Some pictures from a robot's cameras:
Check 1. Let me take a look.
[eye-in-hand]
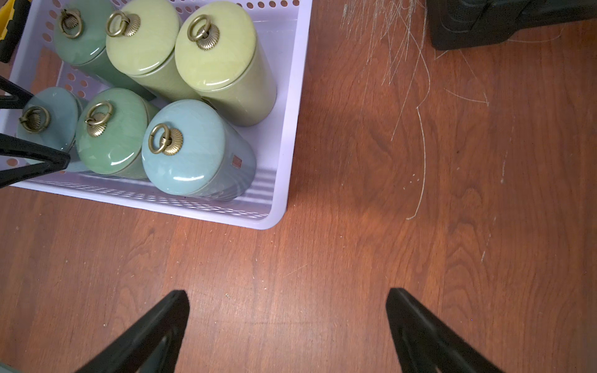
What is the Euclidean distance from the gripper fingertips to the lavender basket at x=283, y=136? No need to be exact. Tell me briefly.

Roughly 110 mm.

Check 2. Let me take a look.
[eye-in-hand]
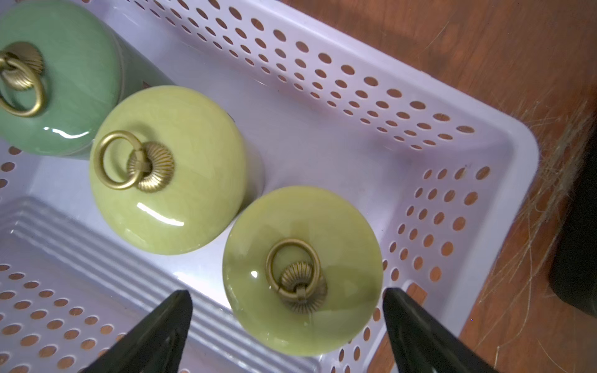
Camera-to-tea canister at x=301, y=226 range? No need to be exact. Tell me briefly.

It's roughly 99 mm from the lens.

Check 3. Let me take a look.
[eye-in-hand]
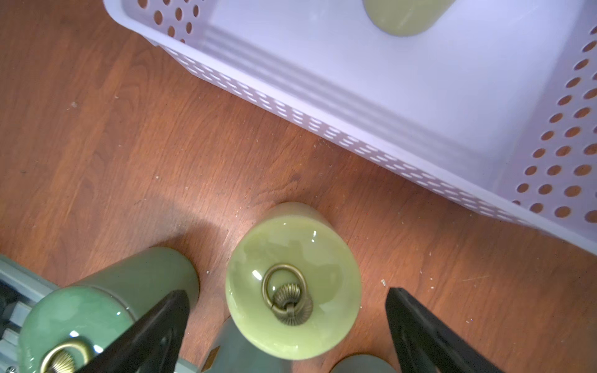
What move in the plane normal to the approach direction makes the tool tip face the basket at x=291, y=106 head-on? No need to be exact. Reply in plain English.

Needs 0 mm right and 71 mm up to point at the basket at x=291, y=106.

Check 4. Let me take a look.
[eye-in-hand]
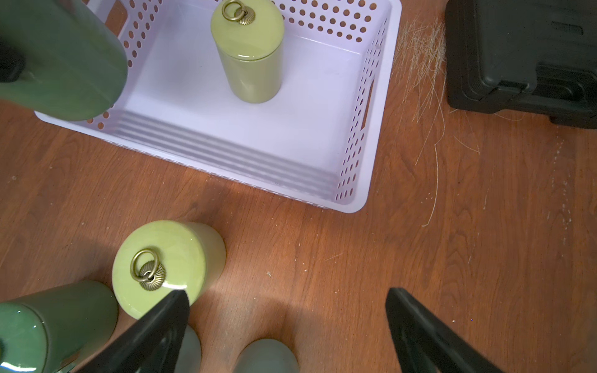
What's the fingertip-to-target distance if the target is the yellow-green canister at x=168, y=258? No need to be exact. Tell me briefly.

Close to 127 mm.

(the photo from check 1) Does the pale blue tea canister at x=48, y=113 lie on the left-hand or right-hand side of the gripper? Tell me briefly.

The pale blue tea canister at x=48, y=113? left.

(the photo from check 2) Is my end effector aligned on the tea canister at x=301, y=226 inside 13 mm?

No

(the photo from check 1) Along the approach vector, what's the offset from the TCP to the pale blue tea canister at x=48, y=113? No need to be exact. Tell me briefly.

That'd be 143 mm.

